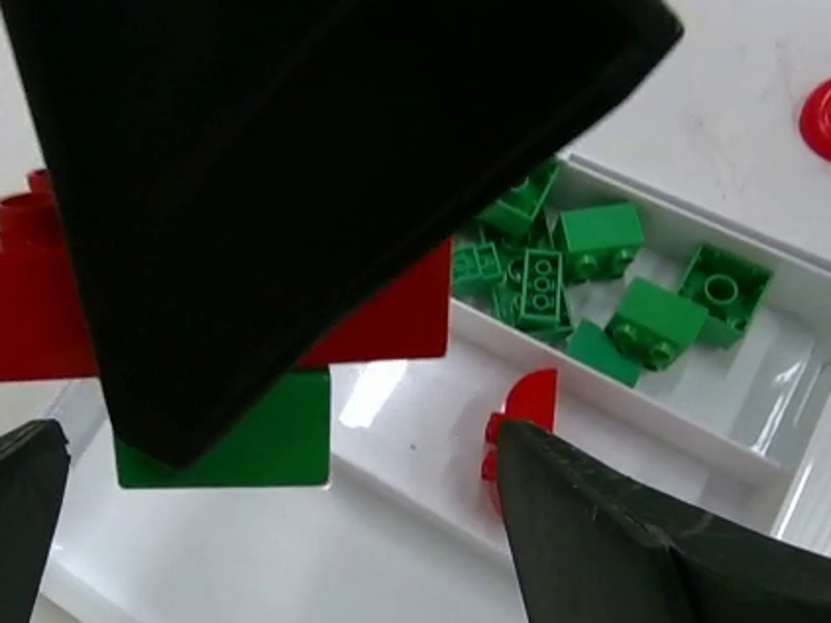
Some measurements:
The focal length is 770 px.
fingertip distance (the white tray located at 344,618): 0.191 m
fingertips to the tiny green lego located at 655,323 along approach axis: 0.121 m
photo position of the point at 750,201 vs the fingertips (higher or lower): higher
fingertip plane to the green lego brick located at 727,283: 0.142 m
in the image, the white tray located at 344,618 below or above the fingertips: below
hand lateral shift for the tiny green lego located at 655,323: right by 0.148 m
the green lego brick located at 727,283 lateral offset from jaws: right by 0.184 m
